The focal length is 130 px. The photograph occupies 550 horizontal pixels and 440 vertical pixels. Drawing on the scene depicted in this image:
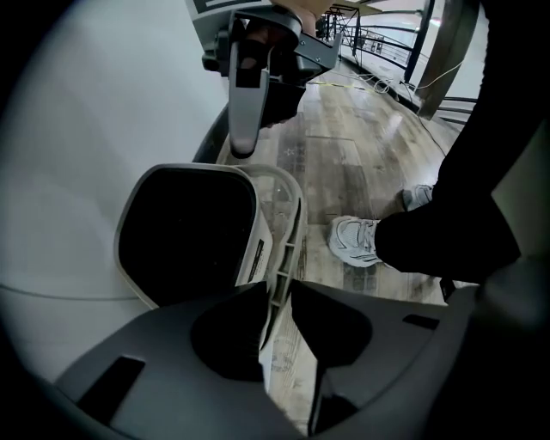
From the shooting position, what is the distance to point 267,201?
0.380 m

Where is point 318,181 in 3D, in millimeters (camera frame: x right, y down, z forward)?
(131, -118, 386)

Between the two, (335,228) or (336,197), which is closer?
(335,228)

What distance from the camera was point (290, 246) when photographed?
0.356 feet

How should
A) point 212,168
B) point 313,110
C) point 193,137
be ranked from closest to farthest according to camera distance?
point 212,168 → point 193,137 → point 313,110

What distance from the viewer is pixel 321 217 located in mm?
347

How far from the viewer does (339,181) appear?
0.379 metres

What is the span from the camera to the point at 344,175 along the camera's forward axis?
385mm

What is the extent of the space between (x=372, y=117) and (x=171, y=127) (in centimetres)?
88.9

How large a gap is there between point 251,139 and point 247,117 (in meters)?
0.019

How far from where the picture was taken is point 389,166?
1.264 feet

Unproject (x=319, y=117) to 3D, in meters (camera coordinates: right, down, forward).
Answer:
(0.201, -0.483, 0.503)

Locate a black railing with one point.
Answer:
(388, 43)

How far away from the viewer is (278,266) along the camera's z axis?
10.3 cm

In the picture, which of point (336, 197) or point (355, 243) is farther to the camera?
point (336, 197)

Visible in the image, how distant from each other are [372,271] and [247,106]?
40.7 centimetres

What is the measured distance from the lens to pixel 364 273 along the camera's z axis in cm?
28.3

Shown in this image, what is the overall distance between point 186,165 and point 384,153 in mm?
656
